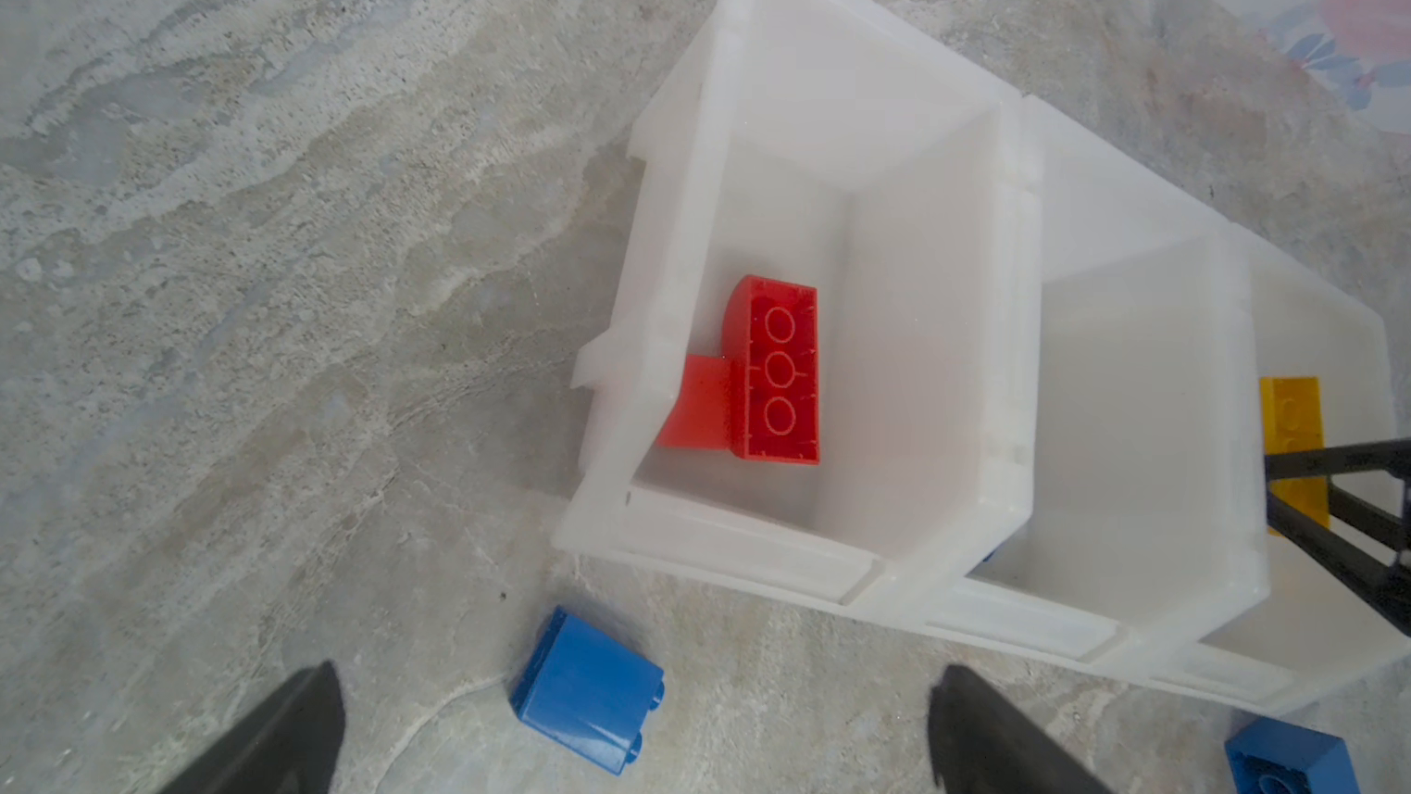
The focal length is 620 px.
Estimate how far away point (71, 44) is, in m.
0.186
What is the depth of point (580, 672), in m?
0.192
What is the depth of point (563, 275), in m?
0.230
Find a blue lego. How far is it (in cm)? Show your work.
Position in the image: (589, 689)
Opposite edges: (531, 658), (643, 723)
Apparent span = sqrt((643 - 531)^2 + (723 - 658)^2) = 129 px
Actual span ≈ 4.0 cm
Distance from the camera = focal length * actual span / apparent span = 620 * 4.0 / 129 = 19.2 cm
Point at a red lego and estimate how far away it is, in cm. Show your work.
Position in the image: (750, 392)
Opposite edges: (736, 455), (764, 278)
Apparent span = sqrt((764 - 736)^2 + (455 - 278)^2) = 179 px
Actual span ≈ 6.3 cm
Distance from the camera = focal length * actual span / apparent span = 620 * 6.3 / 179 = 21.8 cm
